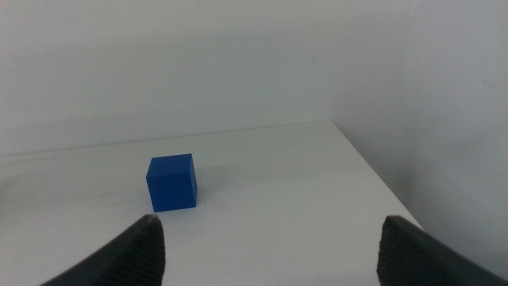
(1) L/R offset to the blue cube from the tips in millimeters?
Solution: 105 left
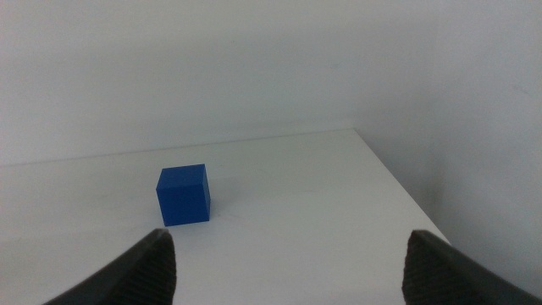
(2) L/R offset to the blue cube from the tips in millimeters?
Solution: 104 left
